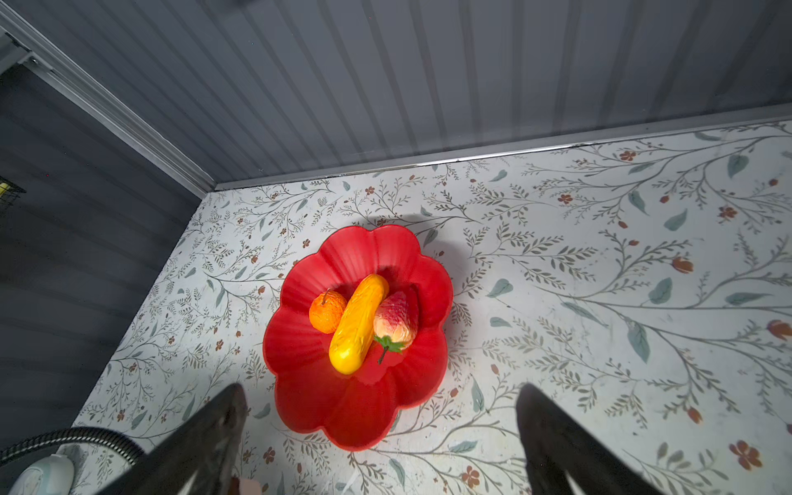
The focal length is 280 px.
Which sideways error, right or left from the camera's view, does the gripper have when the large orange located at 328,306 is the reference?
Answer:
Right
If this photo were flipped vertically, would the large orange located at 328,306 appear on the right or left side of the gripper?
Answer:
Left
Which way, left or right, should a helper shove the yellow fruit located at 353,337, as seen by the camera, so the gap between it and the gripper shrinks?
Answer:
Right
